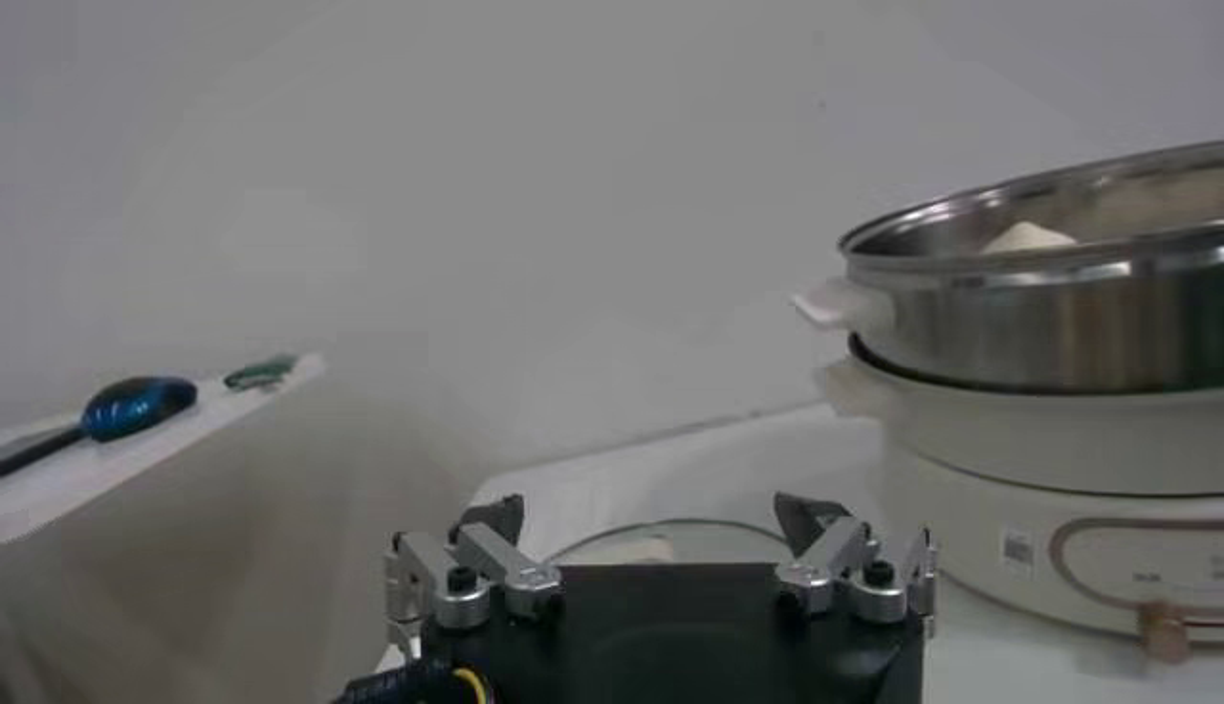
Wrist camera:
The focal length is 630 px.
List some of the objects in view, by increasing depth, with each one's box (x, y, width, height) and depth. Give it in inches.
1. stainless steel steamer pot: [796, 142, 428, 252]; 10.7 in
2. white electric cooker: [819, 358, 405, 302]; 12.1 in
3. blue spoon: [0, 377, 197, 99]; 18.5 in
4. green object: [224, 354, 74, 36]; 22.7 in

